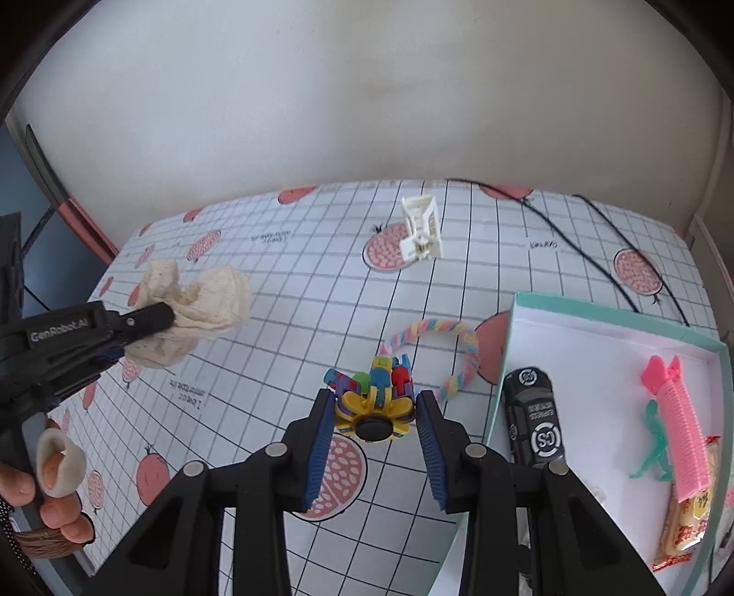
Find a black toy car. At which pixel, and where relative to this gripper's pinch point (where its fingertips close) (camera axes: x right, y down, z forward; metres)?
(534, 417), offset (0.088, 0.016, 0.002)

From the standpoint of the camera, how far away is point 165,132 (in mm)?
398

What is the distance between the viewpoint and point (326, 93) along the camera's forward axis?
0.307 meters

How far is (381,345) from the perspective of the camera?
0.696 feet

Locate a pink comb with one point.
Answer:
(679, 422)

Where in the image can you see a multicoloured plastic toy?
(371,394)

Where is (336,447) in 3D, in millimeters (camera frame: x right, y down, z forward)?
(-25, 87, 181)

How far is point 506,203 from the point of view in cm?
26.7

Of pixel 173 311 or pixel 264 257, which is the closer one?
pixel 173 311

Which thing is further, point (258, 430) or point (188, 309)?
point (258, 430)

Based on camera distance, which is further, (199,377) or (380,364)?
(199,377)

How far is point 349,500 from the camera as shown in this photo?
0.159 m

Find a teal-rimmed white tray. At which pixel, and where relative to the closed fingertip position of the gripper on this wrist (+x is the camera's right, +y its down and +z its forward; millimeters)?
[610, 311], offset (170, -45, 19)

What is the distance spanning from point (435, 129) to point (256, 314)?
33.6 cm

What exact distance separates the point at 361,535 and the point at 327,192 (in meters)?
0.387

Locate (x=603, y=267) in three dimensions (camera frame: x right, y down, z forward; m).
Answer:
(0.221, -0.053, 0.198)

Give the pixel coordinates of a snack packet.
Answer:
(688, 518)

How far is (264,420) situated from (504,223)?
0.287m

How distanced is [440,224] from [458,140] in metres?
0.170

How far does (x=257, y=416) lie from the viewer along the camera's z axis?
0.683 feet

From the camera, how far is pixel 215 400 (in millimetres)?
226

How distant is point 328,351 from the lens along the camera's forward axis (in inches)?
8.83

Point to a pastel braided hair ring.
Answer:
[440,348]
